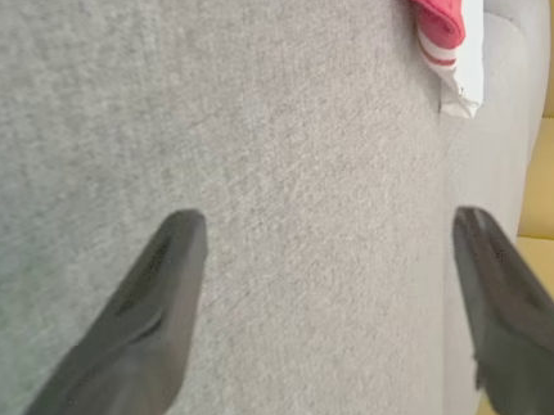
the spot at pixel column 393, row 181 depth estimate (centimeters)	25
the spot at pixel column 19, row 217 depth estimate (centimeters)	10
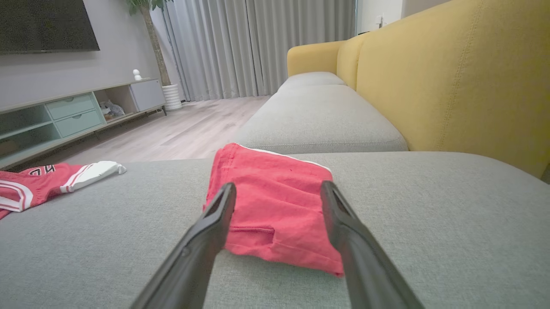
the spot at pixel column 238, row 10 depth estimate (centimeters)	313
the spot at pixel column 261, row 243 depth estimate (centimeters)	20
